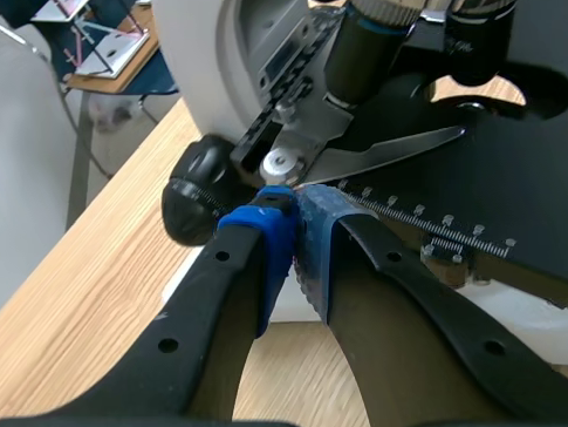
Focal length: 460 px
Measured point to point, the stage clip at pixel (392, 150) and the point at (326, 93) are 1.8 inches apart.
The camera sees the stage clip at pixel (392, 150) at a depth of 6.9 inches.
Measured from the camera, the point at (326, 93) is 7.9 inches away.
